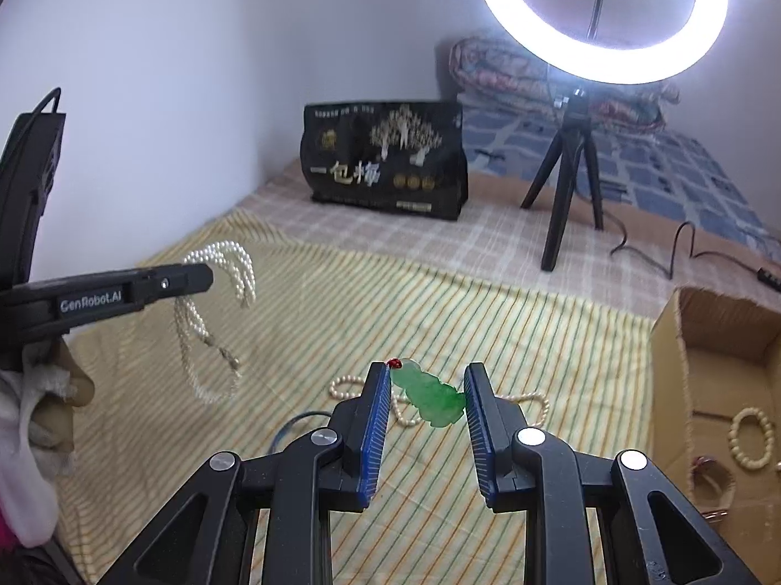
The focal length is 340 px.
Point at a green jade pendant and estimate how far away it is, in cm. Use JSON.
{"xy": [438, 402], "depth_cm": 11.4}
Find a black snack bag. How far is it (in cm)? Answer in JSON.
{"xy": [386, 154], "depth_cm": 41.9}
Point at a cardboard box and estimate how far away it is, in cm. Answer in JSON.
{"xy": [713, 362], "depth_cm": 23.4}
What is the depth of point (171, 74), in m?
0.305
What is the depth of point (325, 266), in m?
0.361
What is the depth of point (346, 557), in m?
0.155
